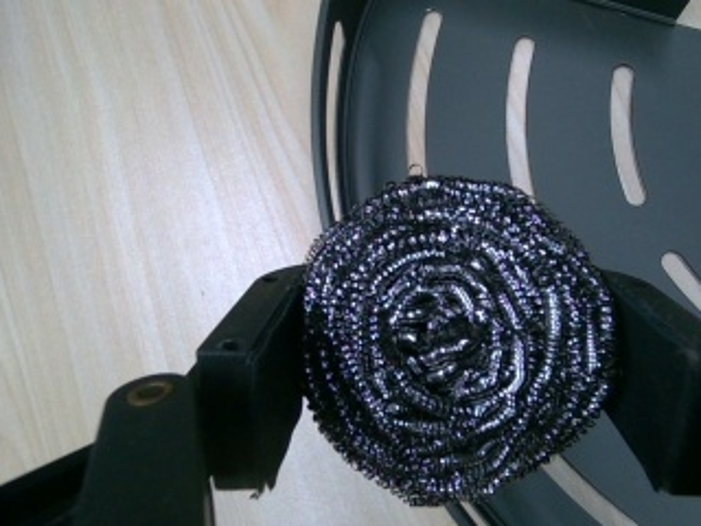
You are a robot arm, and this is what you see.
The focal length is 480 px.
1. When you look at this photo, can you tell me which of the two, the dark grey corner tray seen at (638, 141) or the round steel-wool scourer seen at (458, 338), is positioned farther away from the camera that took it?
dark grey corner tray
2. Tell me if the round steel-wool scourer seen at (458, 338) would slide into a 20 millimeters opening without touching the sides.
No
